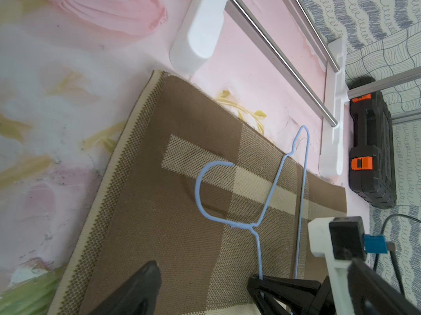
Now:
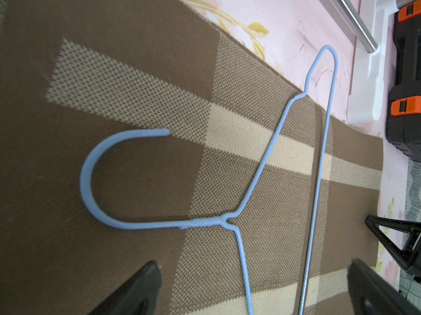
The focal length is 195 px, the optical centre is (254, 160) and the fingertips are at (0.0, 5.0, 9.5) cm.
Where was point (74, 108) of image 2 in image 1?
[172, 171]
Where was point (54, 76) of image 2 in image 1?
[165, 153]
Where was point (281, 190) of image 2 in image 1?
[276, 225]
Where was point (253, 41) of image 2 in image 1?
[257, 122]
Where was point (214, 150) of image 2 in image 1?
[237, 195]
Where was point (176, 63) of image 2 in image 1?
[220, 143]
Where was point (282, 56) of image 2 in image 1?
[275, 130]
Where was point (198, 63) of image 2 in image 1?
[231, 142]
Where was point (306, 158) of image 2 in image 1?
[291, 202]
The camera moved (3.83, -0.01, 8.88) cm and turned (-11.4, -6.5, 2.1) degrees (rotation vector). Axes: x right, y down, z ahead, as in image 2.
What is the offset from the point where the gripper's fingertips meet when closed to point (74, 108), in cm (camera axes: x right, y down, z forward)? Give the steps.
Match in image 1: (172, 171)
Lens distortion: small
Corrected for the turn = (172, 171) rotated by (11.4, 6.5, -2.1) degrees = (196, 135)
Parallax in x = 196 - 74 = 122 px
Pixels from centre = 196 - 254 = -58 px
Depth = (focal length × move right - pixels from centre × move ahead) / parallax = (195 × 3.83 - (-58) × 8.88) / 122 = (746.85 - (-515.04)) / 122 = 1261.89 / 122 = 10.3 cm
Right of the camera = (x - centre x) × depth / focal length = (74 - 254) × 10.3 / 195 = -9.5 cm
Down from the camera = (y - centre y) × depth / focal length = (108 - 160) × 10.3 / 195 = -2.7 cm
From the fingertips = (right, down, depth) - fingertips = (-9.5, -2.7, 10.3) - (0.0, 5.0, 9.5) = (-9.5, -7.7, 0.8) cm
Between the fingers? no
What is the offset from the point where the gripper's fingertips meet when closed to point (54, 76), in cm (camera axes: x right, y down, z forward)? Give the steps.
Match in image 1: (165, 153)
Lens distortion: small
Corrected for the turn = (165, 153) rotated by (11.4, 6.5, -2.1) degrees = (188, 117)
Parallax in x = 188 - 54 = 134 px
Pixels from centre = 188 - 254 = -66 px
Depth = (focal length × move right - pixels from centre × move ahead) / parallax = (195 × 3.83 - (-66) × 8.88) / 134 = (746.85 - (-586.08)) / 134 = 1332.93 / 134 = 9.9 cm
Right of the camera ≈ -10.2 cm
Down from the camera ≈ -4.0 cm
From the fingertips = (right, down, depth) - fingertips = (-10.2, -4.0, 9.9) - (0.0, 5.0, 9.5) = (-10.2, -9.0, 0.4) cm
Between the fingers? no
